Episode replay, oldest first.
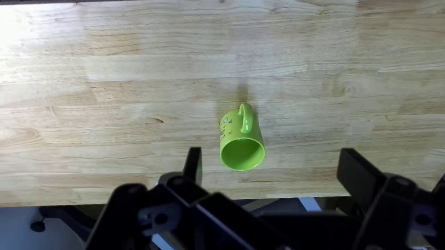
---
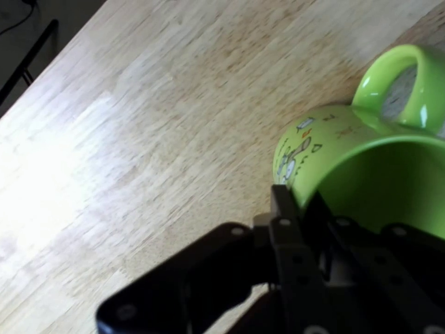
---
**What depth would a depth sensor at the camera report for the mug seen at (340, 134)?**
~15.3 cm

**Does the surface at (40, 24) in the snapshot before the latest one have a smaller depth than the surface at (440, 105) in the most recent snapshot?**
No

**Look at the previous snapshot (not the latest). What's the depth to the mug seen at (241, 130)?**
~46.6 cm

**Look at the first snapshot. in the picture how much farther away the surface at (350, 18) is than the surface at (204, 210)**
~33.4 cm

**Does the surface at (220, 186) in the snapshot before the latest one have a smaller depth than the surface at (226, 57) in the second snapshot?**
No

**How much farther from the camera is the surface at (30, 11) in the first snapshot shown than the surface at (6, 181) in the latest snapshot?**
14.9 cm

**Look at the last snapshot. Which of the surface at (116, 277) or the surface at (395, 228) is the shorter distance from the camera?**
The surface at (395, 228)

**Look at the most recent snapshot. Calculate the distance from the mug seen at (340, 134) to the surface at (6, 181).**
~24.4 cm

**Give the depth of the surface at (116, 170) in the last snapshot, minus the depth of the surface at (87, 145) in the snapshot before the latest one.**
-33.3 cm

